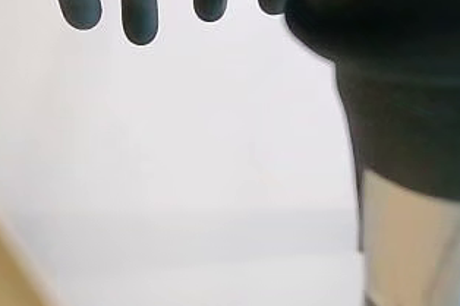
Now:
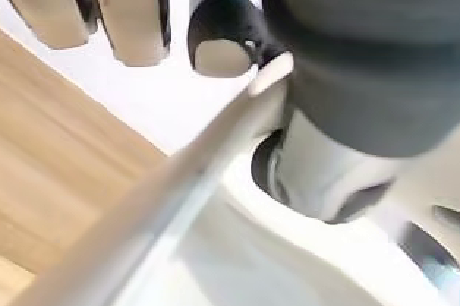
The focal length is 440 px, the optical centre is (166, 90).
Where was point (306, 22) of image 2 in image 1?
on the gripper
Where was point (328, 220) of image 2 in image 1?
on the gripper
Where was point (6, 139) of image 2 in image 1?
out of view
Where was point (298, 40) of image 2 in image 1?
on the gripper
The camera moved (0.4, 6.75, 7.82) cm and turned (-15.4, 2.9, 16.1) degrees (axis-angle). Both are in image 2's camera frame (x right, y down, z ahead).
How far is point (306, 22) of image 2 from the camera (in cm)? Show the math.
In image 1: it moves with the camera, so can't triangulate
Depth by eye ≈ 6.0 cm
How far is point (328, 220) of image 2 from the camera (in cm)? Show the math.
In image 1: it moves with the camera, so can't triangulate
Depth by eye ≈ 9.3 cm
